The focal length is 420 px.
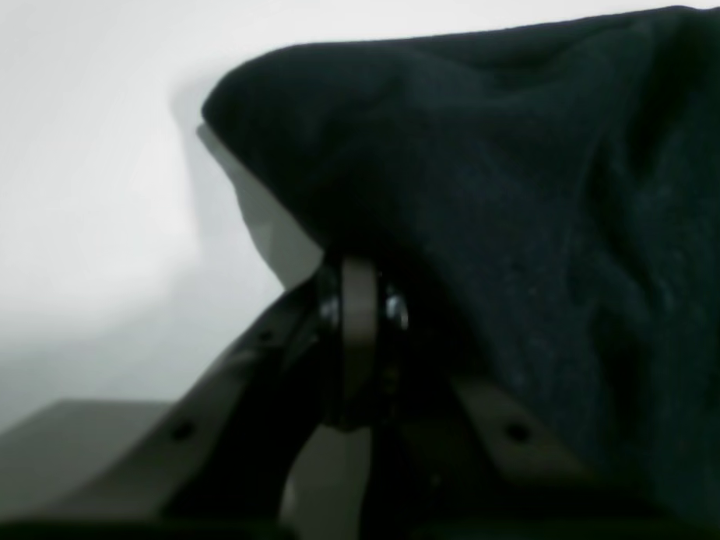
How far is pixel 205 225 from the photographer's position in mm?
116

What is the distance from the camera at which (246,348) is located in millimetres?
81

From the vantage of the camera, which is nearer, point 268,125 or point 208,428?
point 208,428

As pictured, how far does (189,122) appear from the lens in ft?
0.381

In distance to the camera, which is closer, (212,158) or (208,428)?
(208,428)

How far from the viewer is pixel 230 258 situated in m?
0.117

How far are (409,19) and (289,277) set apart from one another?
8.8 centimetres

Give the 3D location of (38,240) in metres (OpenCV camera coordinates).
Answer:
(-0.082, -0.008, 0.106)

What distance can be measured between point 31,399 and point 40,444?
1.2 cm

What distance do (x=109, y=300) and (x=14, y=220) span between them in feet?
0.100

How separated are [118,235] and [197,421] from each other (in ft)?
0.226

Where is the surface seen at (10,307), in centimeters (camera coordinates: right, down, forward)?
(-8.8, 1.0, 10.4)

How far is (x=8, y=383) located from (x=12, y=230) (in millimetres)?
39

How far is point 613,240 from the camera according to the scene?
13.1cm

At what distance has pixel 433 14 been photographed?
0.440ft

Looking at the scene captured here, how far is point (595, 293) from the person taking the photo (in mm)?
127

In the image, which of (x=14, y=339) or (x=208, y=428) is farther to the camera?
(x=14, y=339)

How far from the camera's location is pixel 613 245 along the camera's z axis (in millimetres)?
130

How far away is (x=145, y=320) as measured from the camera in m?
0.112

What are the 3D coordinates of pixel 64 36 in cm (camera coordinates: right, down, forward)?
(-7.7, -6.1, 10.9)

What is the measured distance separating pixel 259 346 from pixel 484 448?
1.76 inches
